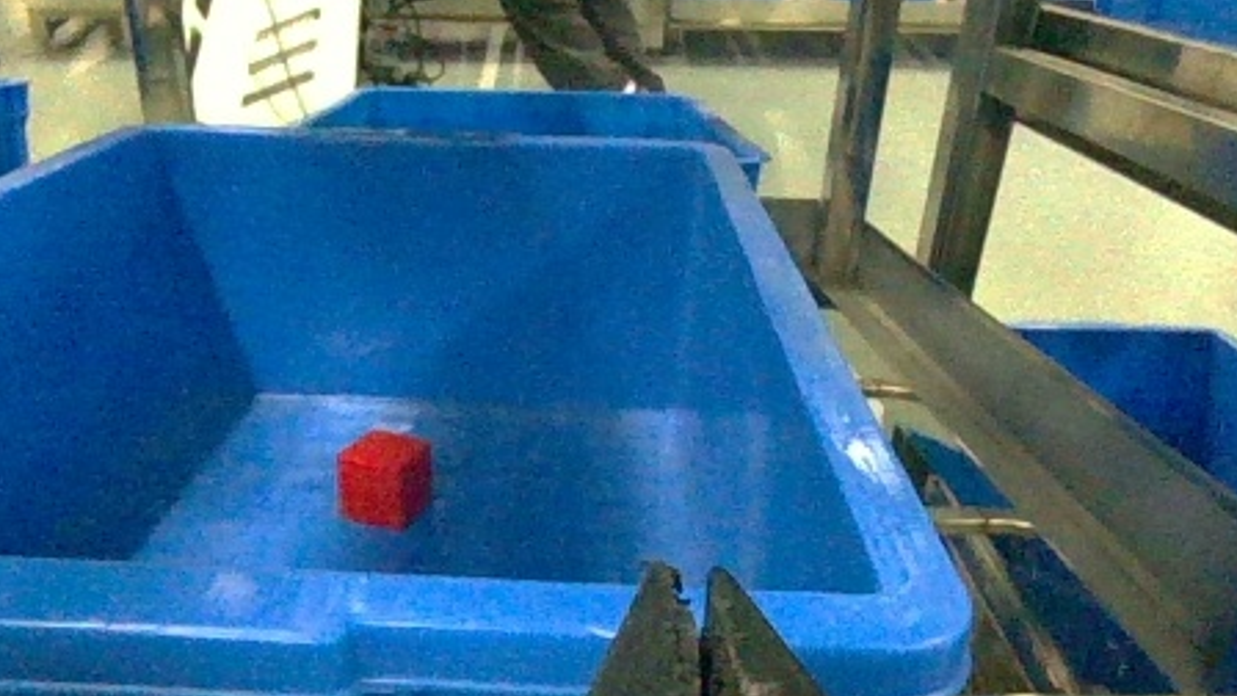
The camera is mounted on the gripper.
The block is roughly 0.048 metres across.
